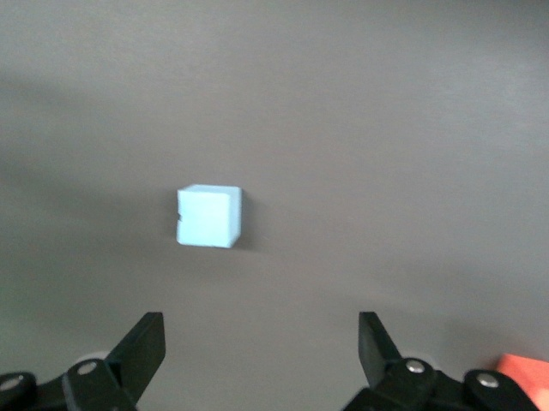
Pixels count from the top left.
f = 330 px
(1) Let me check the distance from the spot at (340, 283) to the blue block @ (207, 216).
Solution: About 199 mm.
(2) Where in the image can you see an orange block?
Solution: (523, 368)
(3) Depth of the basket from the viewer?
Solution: I can't tell, because I don't see any basket.
